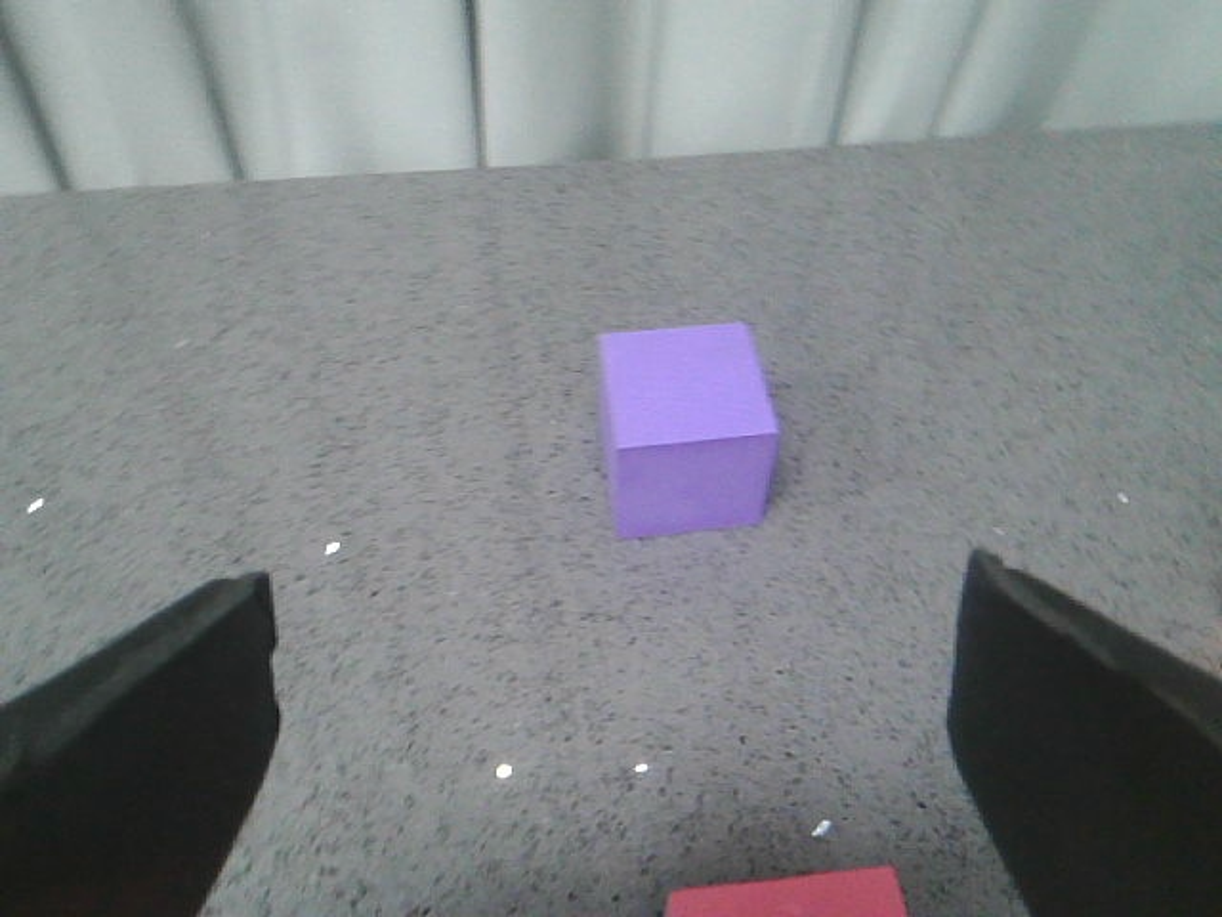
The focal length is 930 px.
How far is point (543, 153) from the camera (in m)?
0.558
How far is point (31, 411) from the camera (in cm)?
43.0
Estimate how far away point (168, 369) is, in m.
0.447
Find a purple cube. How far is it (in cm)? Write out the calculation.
Position in the image: (690, 421)
Endpoints: (681, 327), (698, 527)
Size in the image = √((698 - 681)² + (527 - 327)²) = 201 px
Real size ≈ 8.1 cm
Depth = focal length × real size / size in the image = 930 × 8.1 / 201 = 37.5 cm
